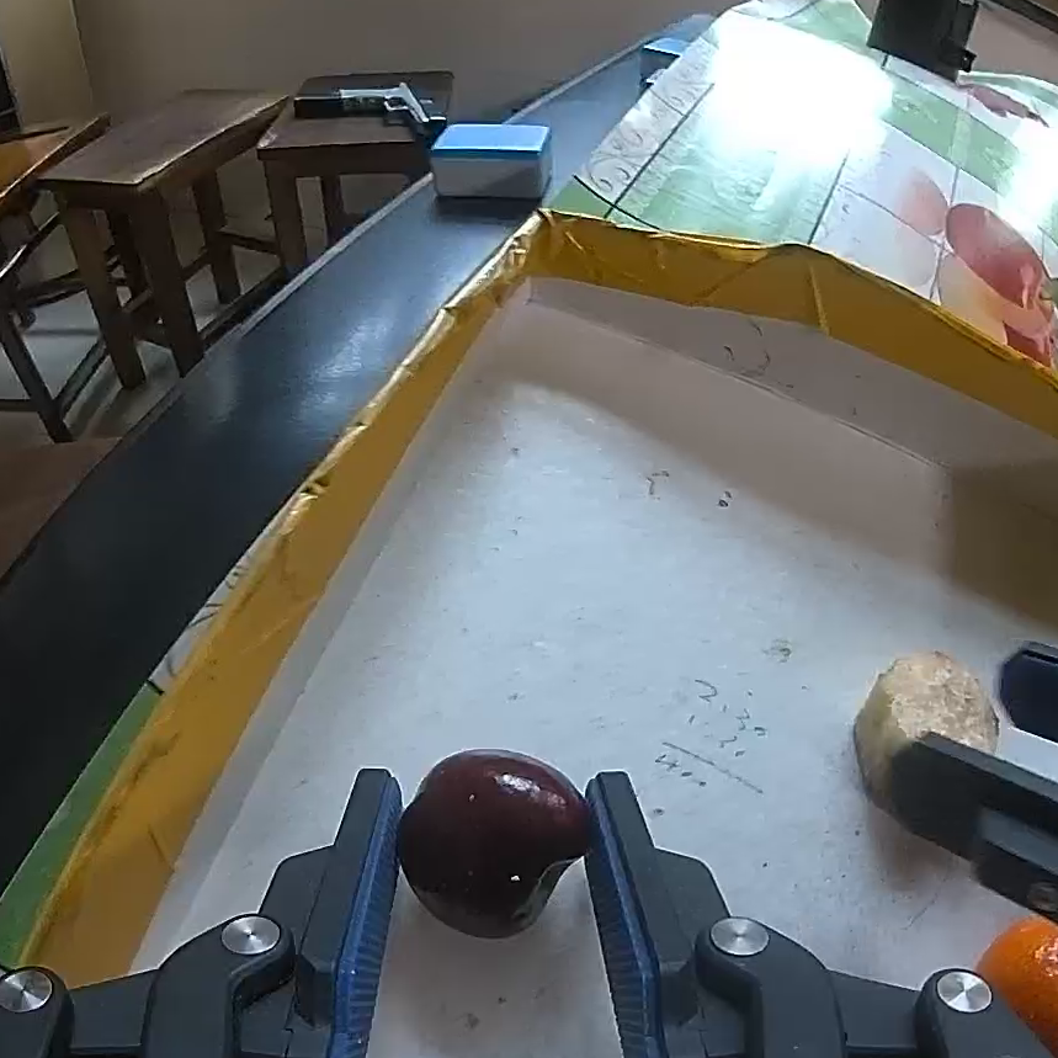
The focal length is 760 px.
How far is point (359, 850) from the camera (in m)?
0.096
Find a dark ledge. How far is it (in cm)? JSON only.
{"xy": [128, 501], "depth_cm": 17.3}
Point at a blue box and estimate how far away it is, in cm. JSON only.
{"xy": [492, 157], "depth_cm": 23.3}
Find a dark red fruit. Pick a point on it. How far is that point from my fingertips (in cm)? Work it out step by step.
Where the fingertips would meet: at (487, 814), depth ≈ 13.1 cm
Dark red fruit: at (492, 859), depth ≈ 10.4 cm
Forward = object depth - fingertip depth = 10.4 - 13.1 = -2.7 cm
Right of the fingertips ≈ 0.1 cm
Down from the fingertips ≈ 0.0 cm
Straight-line distance = √(forward² + right² + down²) = √((-2.7)² + 0.1² + 0.0²) = 2.7 cm
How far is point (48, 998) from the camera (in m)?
0.063
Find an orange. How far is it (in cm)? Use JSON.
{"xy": [1038, 988], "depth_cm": 9.1}
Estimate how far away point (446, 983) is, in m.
0.117
